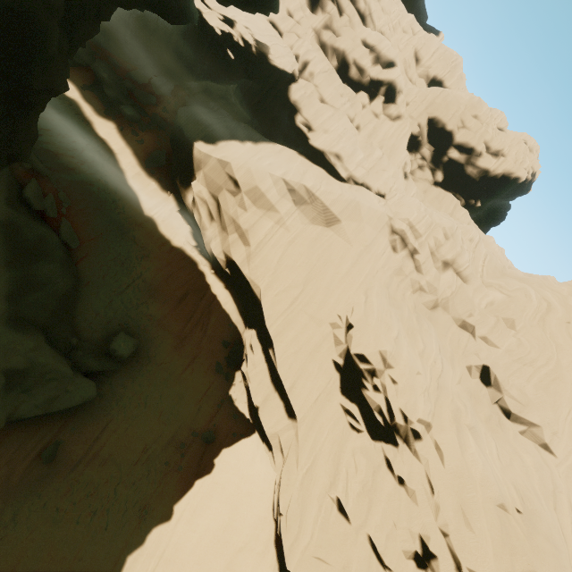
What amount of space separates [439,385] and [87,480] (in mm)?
18852

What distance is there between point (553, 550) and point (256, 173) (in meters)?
24.8

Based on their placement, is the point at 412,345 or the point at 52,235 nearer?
the point at 52,235

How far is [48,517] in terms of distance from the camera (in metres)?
11.6

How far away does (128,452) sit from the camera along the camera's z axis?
1416cm

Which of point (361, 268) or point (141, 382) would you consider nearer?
point (141, 382)

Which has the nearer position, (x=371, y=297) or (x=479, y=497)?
(x=479, y=497)

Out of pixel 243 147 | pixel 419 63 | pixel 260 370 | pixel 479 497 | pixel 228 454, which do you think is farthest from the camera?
pixel 419 63

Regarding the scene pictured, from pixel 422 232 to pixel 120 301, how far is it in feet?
67.5

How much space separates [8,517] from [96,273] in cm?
1089

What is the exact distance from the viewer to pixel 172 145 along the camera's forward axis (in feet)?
71.6

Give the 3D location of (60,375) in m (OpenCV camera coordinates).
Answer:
(-9.11, 3.62, 11.54)

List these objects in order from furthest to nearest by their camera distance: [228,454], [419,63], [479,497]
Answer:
1. [419,63]
2. [228,454]
3. [479,497]

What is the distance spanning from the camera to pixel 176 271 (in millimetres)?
20250

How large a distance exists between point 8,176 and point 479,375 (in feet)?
91.7

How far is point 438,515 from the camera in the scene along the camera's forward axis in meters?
13.4

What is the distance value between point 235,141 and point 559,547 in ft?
97.9

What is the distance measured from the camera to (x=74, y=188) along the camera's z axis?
16.8m

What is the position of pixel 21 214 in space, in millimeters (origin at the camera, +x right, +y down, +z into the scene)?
(-11488, -3080, 12398)

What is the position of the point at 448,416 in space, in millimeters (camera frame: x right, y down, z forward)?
(9305, 7511, 16406)

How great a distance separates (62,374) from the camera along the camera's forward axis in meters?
11.6

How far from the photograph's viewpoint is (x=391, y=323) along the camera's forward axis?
677 inches

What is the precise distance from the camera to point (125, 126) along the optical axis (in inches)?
911
